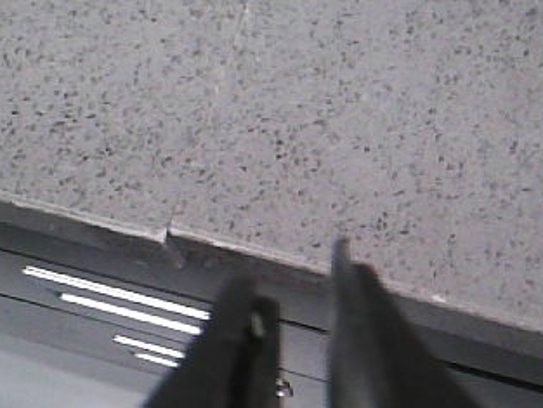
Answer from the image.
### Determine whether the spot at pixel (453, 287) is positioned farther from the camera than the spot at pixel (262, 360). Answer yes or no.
Yes

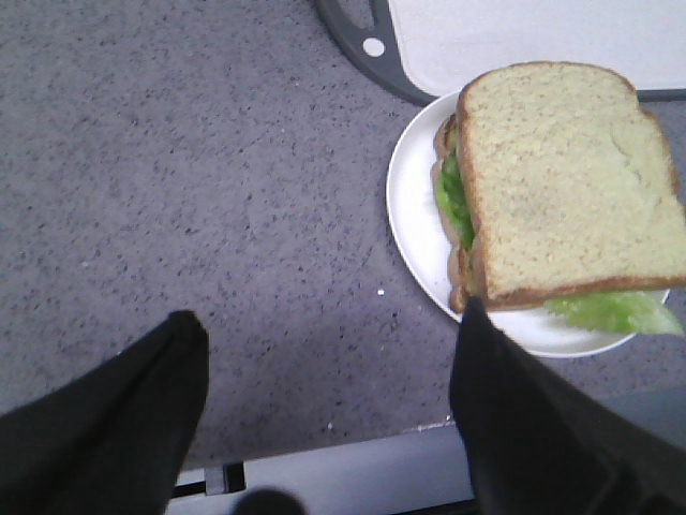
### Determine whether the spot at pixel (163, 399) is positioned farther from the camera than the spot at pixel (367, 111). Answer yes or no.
No

